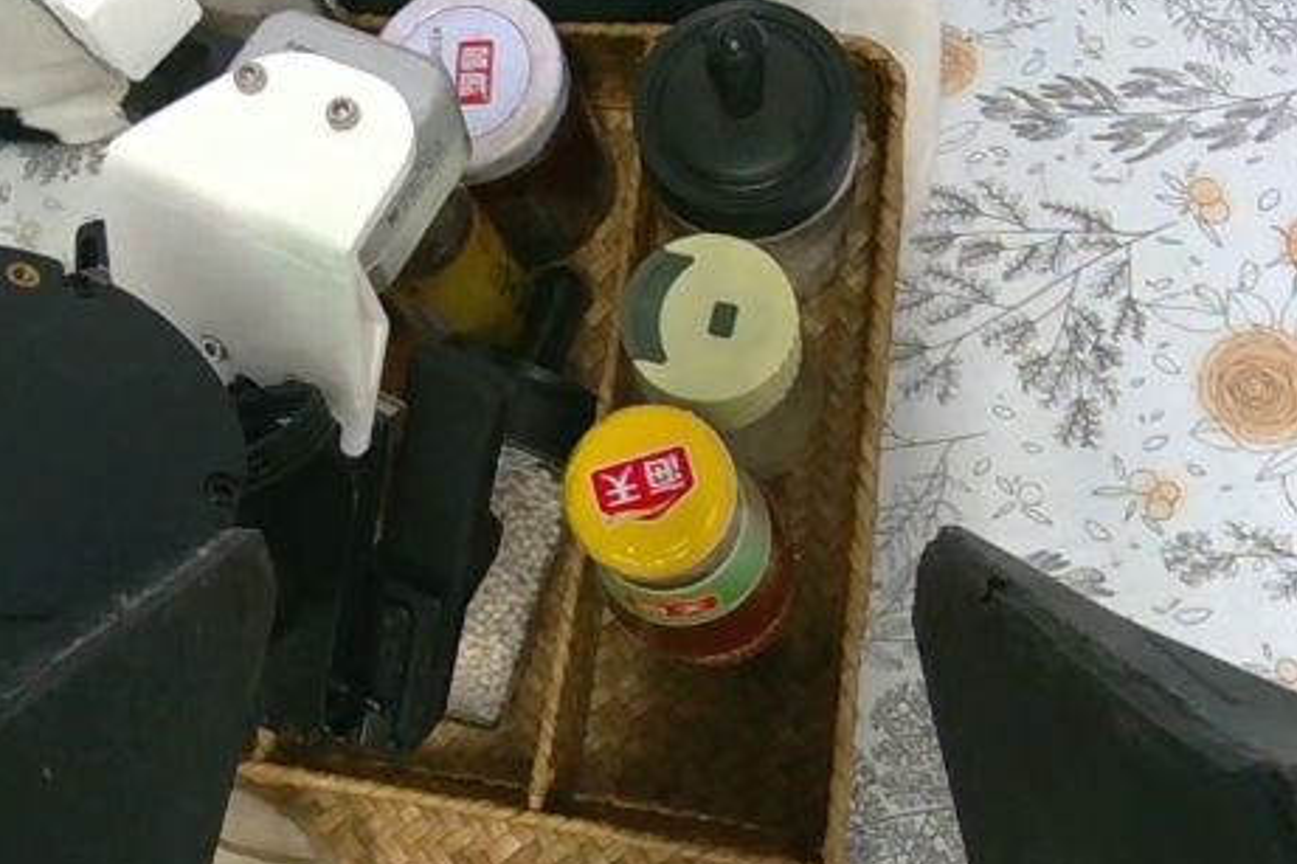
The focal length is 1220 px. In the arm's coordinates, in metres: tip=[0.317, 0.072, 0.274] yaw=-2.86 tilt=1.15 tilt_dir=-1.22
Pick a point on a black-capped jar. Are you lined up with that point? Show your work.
Black-capped jar: pixel (749, 102)
Going straight down, the gripper lands at: (690, 645)
Offset right in the picture ≈ 0.021 m
Offset up in the picture ≈ 0.138 m
Picture right, in the arm's axes = (cos(yaw), sin(yaw)) = (cos(-2.86), sin(-2.86)) = (-0.961, -0.278)
Picture up, in the arm's axes = (-sin(yaw), cos(yaw)) = (0.278, -0.961)
Move = offset right × picture right + offset up × picture up = 0.021 × (-0.961, -0.278) + 0.138 × (0.278, -0.961) = (0.018, -0.138) m
Target = tip + move = (0.317, 0.072) + (0.018, -0.138) = (0.335, -0.066) m
Length of the move = √(0.018² + (-0.138)²) = 0.139 m
Lined up (within 0.02 m)? 0.139 ≥ 0.02, so no
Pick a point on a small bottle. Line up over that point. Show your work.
Small bottle: pixel (673, 524)
Going straight down, the gripper lands at: (690, 645)
Offset right in the picture ≈ 0.002 m
Offset up in the picture ≈ 0.019 m
Picture right, in the arm's axes = (cos(yaw), sin(yaw)) = (cos(-2.86), sin(-2.86)) = (-0.961, -0.278)
Picture up, in the arm's axes = (-sin(yaw), cos(yaw)) = (0.278, -0.961)
Move = offset right × picture right + offset up × picture up = 0.002 × (-0.961, -0.278) + 0.019 × (0.278, -0.961) = (0.003, -0.019) m
Target = tip + move = (0.317, 0.072) + (0.003, -0.019) = (0.320, 0.053) m
Length of the move = √(0.003² + (-0.019)²) = 0.019 m
Lined up already (within 0.02 m)? 0.019 < 0.02, so yes
